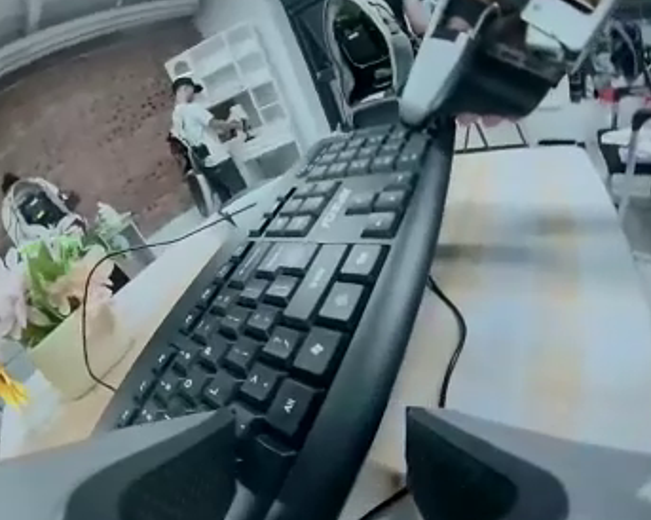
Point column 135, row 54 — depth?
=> 247.3 cm
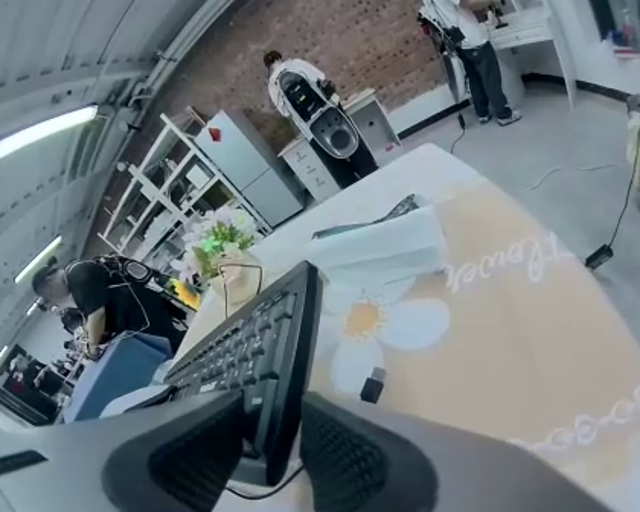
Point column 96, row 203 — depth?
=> 343.0 cm
